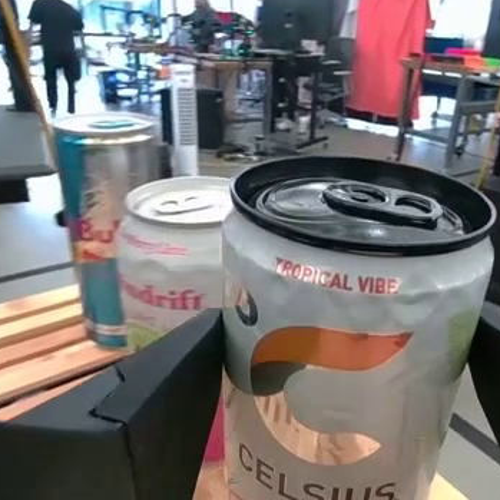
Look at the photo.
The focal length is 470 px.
- Towing the pink-and-white can at pixel (171, 257) and the blue can at pixel (98, 229) away from the lens together, is the pink-and-white can at pixel (171, 257) the trailing one?
(A) no
(B) yes
- (B)
- With x increasing rightward, is the step dx from the blue can at pixel (98, 229) to the image centre positive?
(A) no
(B) yes
- (B)
- If air were blown at the blue can at pixel (98, 229) from the outside inward toward the photo's middle, which way would the blue can at pixel (98, 229) be pushed, right or left?
(A) right
(B) left
- (A)
- Looking at a transparency of this image from the side where it reads correctly, is the pink-and-white can at pixel (171, 257) to the right or left?
(A) left
(B) right
- (A)
